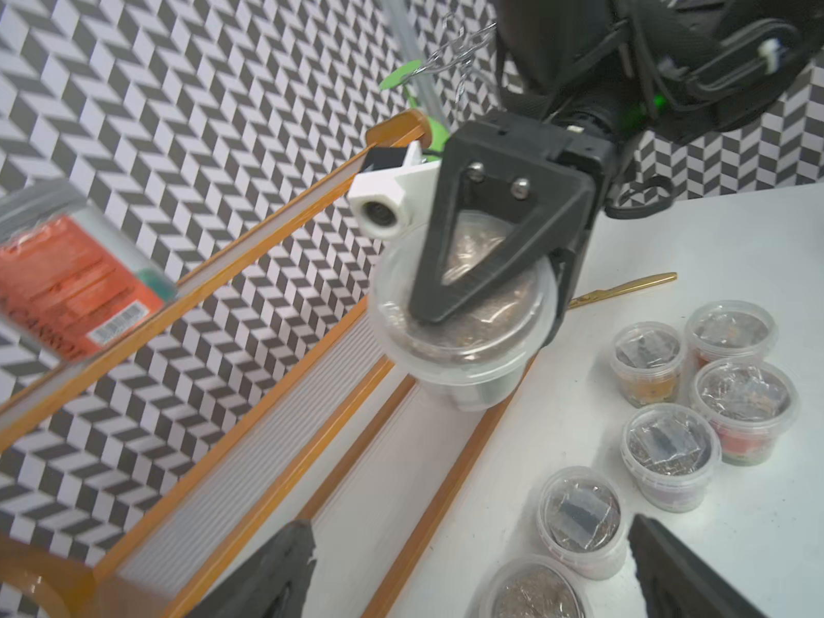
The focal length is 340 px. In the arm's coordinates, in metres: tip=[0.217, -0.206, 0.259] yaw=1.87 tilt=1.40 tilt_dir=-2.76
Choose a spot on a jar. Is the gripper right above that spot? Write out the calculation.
Jar: at (51, 277)
Where the gripper would land: below the picture
Offset right in the picture ~ -0.220 m
Offset up in the picture ~ 0.138 m
Picture right, in the arm's axes = (cos(yaw), sin(yaw)) = (cos(1.87), sin(1.87)) = (-0.295, 0.956)
Picture up, in the arm's axes = (-sin(yaw), cos(yaw)) = (-0.956, -0.295)
Move = offset right * picture right + offset up * picture up = -0.220 * (-0.295, 0.956) + 0.138 * (-0.956, -0.295) = (-0.067, -0.251) m
Goal = tip + move = (0.217, -0.206) + (-0.067, -0.251) = (0.150, -0.457) m
Length of the move = sqrt((-0.067)**2 + (-0.251)**2) = 0.260 m
Lined up (within 0.02 m)? 0.260 >= 0.02, so no
